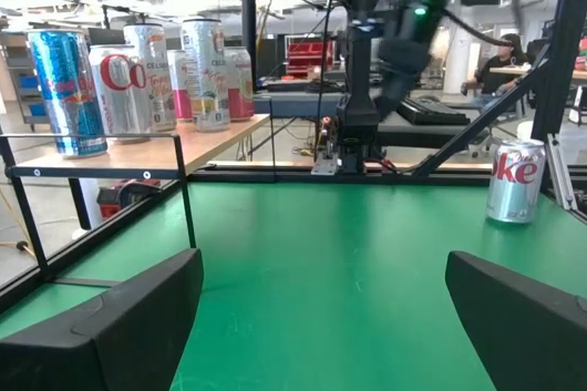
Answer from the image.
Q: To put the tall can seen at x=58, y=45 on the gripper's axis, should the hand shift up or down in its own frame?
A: up
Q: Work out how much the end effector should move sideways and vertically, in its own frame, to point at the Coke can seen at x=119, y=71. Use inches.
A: left: 9.0 in, up: 2.3 in
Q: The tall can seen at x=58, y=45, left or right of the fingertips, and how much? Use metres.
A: left: 0.253 m
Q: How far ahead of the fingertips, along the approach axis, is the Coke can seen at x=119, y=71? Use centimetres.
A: approx. 37.5 cm
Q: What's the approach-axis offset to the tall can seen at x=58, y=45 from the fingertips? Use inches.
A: approx. 11.8 in
